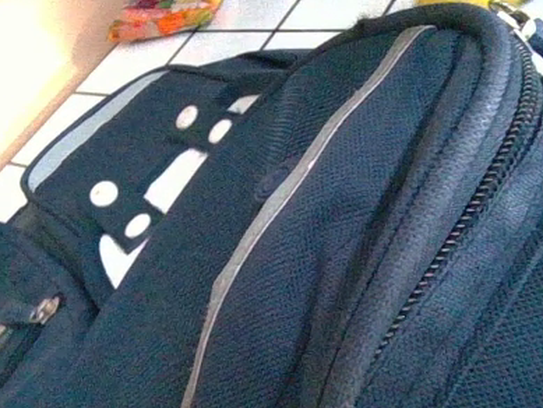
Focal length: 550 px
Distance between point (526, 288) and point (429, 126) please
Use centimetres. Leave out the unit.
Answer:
3.5
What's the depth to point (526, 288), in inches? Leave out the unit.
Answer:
3.8
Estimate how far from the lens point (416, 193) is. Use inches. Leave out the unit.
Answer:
3.5
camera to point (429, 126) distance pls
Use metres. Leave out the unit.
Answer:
0.097
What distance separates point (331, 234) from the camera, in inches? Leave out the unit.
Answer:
4.1
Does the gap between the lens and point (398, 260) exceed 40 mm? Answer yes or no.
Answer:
yes
